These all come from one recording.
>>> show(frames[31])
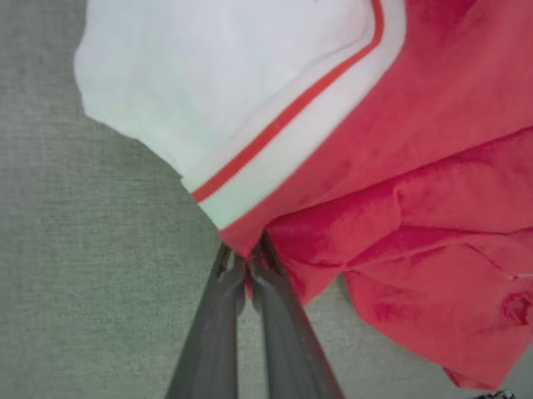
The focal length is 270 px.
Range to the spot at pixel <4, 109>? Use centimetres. Roughly 9.3 cm from the viewpoint.
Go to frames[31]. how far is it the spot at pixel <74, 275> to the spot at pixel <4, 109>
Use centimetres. They're about 6.8 cm apart.
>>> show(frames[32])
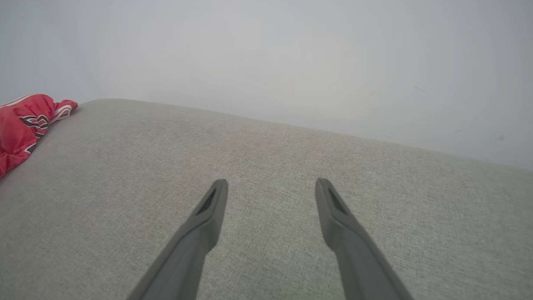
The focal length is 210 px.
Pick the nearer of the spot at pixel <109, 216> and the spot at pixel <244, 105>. Closer: the spot at pixel <109, 216>
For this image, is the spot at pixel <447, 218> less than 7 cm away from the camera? No
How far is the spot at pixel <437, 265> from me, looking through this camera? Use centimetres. Roughly 14.7 cm.
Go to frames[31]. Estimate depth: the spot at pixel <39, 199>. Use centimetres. Maybe 9.8 cm.
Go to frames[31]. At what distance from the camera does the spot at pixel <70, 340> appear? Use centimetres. Approximately 10.6 cm.
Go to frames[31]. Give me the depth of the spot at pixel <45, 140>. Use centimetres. 9.7 cm.
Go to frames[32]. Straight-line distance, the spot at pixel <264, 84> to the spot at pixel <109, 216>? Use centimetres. Estimated: 37.9 cm.
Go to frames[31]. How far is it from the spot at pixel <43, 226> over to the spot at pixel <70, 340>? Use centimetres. It comes to 5.1 cm.
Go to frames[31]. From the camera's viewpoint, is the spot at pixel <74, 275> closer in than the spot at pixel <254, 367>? Yes
